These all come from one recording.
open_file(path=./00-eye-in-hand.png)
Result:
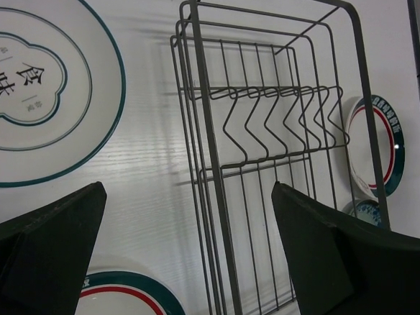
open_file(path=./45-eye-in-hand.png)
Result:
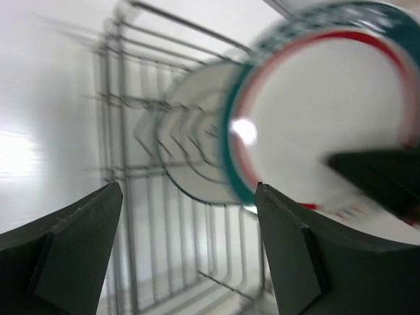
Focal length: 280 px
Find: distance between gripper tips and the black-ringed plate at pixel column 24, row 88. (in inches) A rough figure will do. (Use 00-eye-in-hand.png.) Roughly 8 inches.
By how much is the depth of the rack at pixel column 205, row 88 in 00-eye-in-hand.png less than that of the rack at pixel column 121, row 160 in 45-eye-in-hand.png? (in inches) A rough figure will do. 6 inches.
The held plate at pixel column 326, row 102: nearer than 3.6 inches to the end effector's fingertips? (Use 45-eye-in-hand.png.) No.
